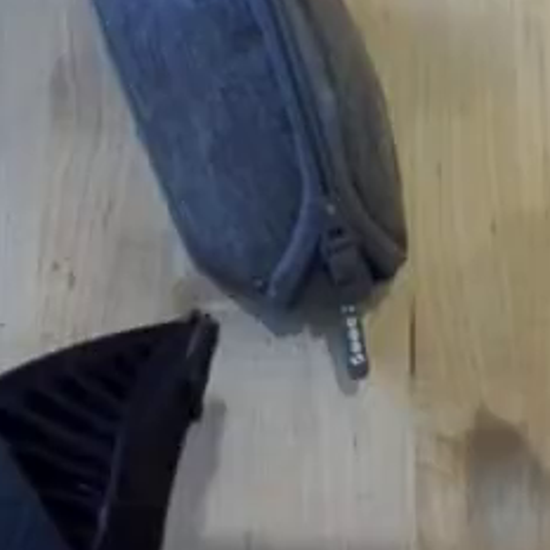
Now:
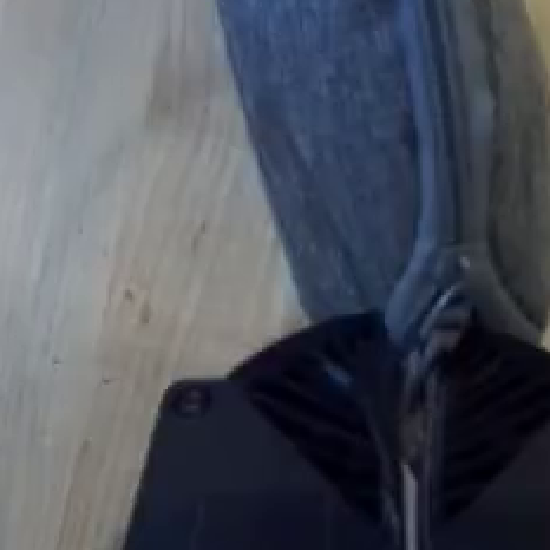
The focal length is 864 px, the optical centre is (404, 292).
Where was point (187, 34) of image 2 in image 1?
[75, 51]
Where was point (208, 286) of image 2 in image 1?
[120, 252]
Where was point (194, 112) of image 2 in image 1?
[90, 114]
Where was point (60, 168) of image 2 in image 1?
out of view
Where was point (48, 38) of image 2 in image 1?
out of view
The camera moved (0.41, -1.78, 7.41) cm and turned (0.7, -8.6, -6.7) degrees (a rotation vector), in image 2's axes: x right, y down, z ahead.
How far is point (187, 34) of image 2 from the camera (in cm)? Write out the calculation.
Same point in image 1: (75, 51)
Lens distortion: small
Without the rotation = (75, 51) rotated by (-0.7, 8.6, 6.7) degrees = (245, 44)
Parallax in x = 245 - 187 = 58 px
Pixels from centre = 245 - 404 = -159 px
Depth = (focal length * move right - pixels from centre * move ahead) / parallax = (864 * 0.41 - (-159) * 7.41) / 58 = (354.24 - (-1178.19)) / 58 = 1532.43 / 58 = 26.4 cm
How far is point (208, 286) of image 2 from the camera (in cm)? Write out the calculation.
Same point in image 1: (120, 252)
Lens distortion: small
Without the rotation = (120, 252) rotated by (-0.7, 8.6, 6.7) degrees = (263, 240)
Parallax in x = 263 - 208 = 55 px
Pixels from centre = 263 - 404 = -141 px
Depth = (focal length * move right - pixels from centre * move ahead) / parallax = (864 * 0.41 - (-141) * 7.41) / 55 = (354.24 - (-1044.81)) / 55 = 1399.05 / 55 = 25.4 cm
